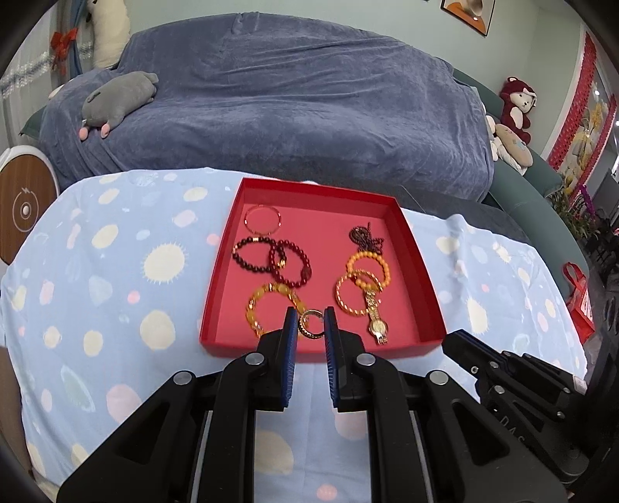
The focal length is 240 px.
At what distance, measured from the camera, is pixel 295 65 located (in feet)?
2.927

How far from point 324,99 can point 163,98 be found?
2.657 ft

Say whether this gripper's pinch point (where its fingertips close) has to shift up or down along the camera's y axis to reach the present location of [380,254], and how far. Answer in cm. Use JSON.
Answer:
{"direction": "up", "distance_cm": 3.2}

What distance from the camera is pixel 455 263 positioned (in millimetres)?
339

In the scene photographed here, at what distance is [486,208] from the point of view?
1.743 ft

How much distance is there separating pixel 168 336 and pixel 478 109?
5.526ft

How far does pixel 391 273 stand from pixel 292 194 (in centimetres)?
18.4

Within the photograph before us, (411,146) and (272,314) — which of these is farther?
(411,146)

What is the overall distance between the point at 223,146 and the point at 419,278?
739 mm

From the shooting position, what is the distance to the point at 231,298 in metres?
0.252

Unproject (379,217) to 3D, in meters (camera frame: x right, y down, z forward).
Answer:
(0.117, -0.057, 0.386)

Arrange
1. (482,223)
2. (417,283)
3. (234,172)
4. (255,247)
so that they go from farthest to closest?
(482,223) → (234,172) → (255,247) → (417,283)

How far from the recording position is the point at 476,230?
17.30 inches

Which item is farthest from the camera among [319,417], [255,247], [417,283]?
[255,247]

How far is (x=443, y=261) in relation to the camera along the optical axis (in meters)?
0.352

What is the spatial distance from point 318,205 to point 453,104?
1.284 m

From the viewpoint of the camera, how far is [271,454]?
153 millimetres

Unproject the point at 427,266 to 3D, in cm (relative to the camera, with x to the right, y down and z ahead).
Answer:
(18.3, 2.3, 33.9)

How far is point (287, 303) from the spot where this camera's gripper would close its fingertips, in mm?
135

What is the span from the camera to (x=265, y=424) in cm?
17.2

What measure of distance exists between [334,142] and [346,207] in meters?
0.533

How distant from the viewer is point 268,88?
35.78 inches

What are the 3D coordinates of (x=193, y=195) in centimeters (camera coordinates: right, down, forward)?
(-19.4, -9.3, 35.6)

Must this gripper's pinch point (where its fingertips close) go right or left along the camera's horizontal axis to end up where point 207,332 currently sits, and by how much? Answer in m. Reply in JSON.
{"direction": "left", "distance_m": 0.091}

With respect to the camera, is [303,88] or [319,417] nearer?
[319,417]

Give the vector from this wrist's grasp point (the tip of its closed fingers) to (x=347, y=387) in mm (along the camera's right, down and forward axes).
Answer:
(13, 10, -62)

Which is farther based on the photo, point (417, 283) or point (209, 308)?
point (417, 283)
